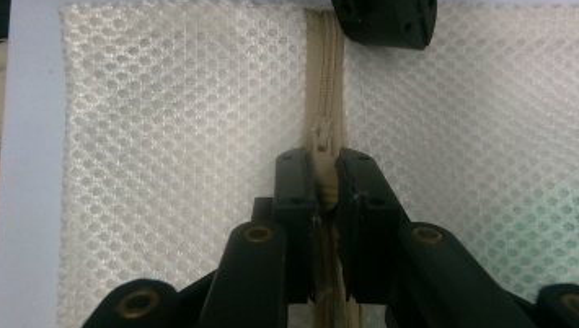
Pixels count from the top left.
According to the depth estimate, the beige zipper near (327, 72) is 116 millimetres from the camera.
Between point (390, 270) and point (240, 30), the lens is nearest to point (390, 270).
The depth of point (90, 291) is 109 millimetres.
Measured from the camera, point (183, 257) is 110 millimetres away.
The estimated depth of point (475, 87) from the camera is 121 millimetres.
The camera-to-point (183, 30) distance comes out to 113 millimetres.
